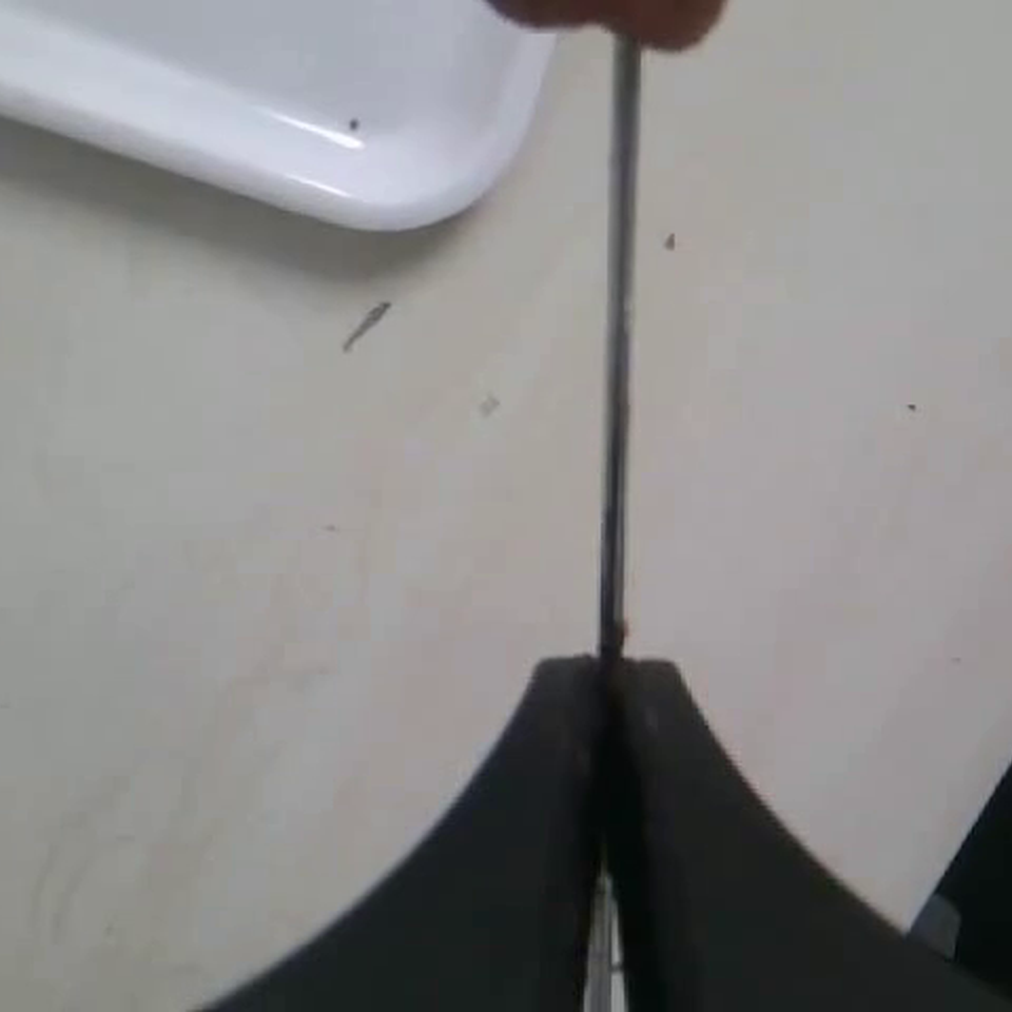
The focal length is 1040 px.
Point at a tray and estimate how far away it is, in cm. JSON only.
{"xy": [361, 114], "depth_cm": 20.4}
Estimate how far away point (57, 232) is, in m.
0.20
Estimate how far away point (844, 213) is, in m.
0.24
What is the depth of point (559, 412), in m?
0.23
